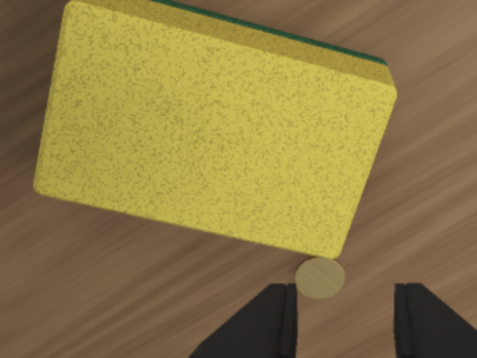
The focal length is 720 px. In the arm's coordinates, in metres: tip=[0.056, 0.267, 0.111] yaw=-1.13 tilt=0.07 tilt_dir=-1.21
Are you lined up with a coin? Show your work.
Coin: pixel (320, 277)
Spot straight below the gripper: (330, 157)
Offset right in the picture ≈ -0.004 m
Offset up in the picture ≈ -0.069 m
Picture right, in the arm's axes = (cos(yaw), sin(yaw)) = (cos(-1.13), sin(-1.13)) = (0.427, -0.904)
Picture up, in the arm's axes = (-sin(yaw), cos(yaw)) = (0.904, 0.427)
Move = offset right × picture right + offset up × picture up = -0.004 × (0.427, -0.904) + (-0.069) × (0.904, 0.427) = (-0.064, -0.026) m
Target = tip + move = (0.056, 0.267) + (-0.064, -0.026) = (-0.008, 0.241) m
Distance to move = √((-0.064)² + (-0.026)²) = 0.069 m
Lined up (within 0.02 m)? 0.069 ≥ 0.02, so no
